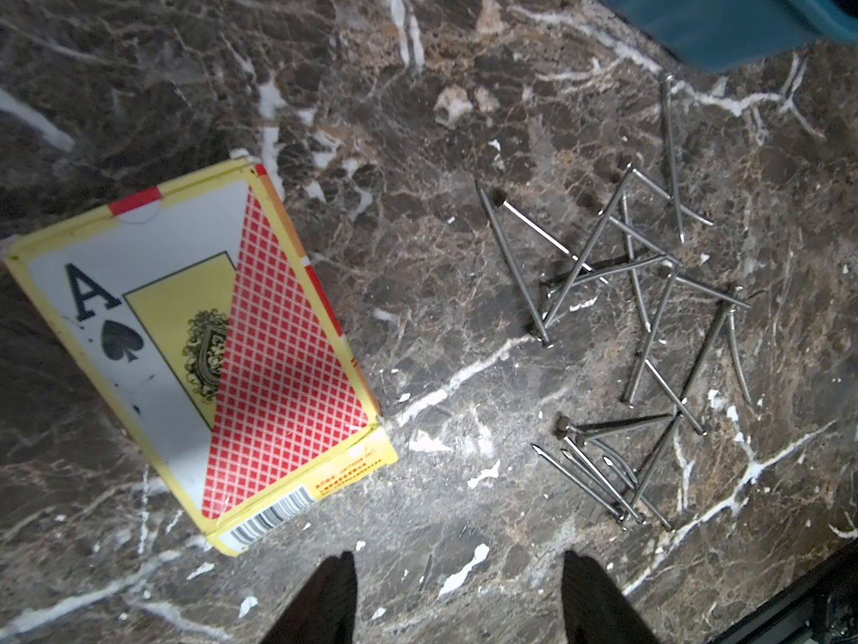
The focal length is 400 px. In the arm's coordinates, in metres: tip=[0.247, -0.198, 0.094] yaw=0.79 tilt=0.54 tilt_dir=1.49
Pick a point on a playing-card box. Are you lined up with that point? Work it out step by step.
Playing-card box: pixel (171, 284)
Going straight down, the gripper lands at: (392, 467)
Error right in the picture: about -0.064 m
Error up in the picture: about 0.063 m
Picture right, in the arm's axes = (cos(yaw), sin(yaw)) = (cos(0.79), sin(0.79)) = (0.704, 0.710)
Picture up, in the arm's axes = (-sin(yaw), cos(yaw)) = (-0.710, 0.704)
Move = error right * picture right + error up * picture up = -0.064 * (0.704, 0.710) + 0.063 * (-0.710, 0.704) = (-0.090, -0.001) m
New position = tip + move = (0.247, -0.198) + (-0.090, -0.001) = (0.157, -0.199) m
Length of the move = sqrt((-0.090)^2 + (-0.001)^2) = 0.090 m
Lined up (within 0.02 m)? 0.090 >= 0.02, so no
